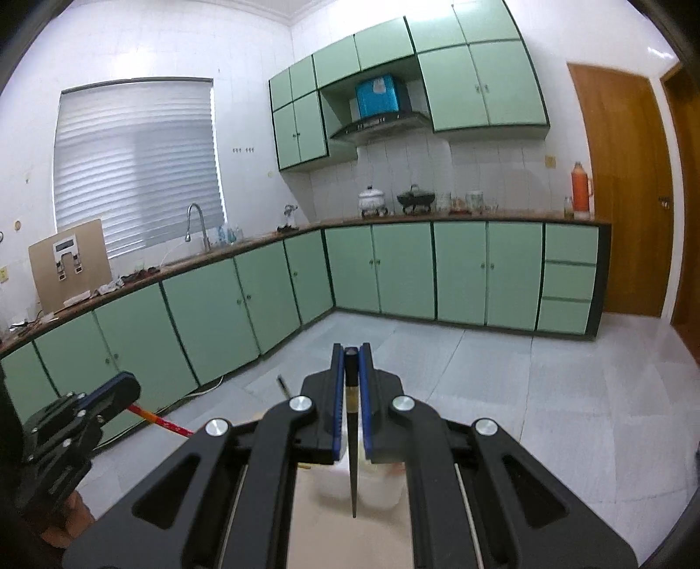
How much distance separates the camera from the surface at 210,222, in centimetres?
190 cm.
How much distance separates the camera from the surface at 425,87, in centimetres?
139 cm.
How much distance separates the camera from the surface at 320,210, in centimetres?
282 cm.
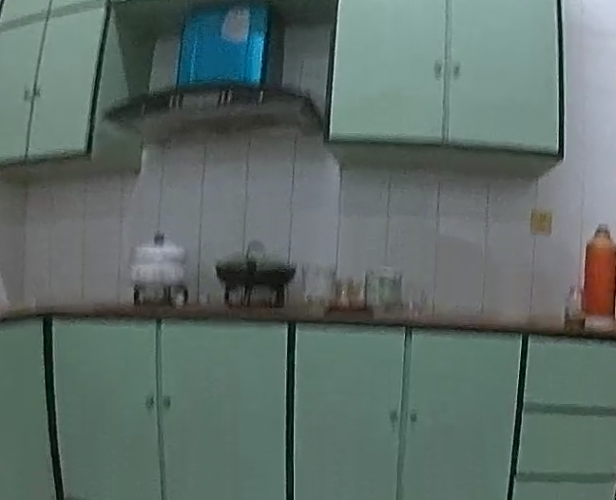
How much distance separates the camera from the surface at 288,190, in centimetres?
241 cm.
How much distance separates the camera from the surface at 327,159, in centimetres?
239 cm.
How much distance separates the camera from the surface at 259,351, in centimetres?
185 cm.
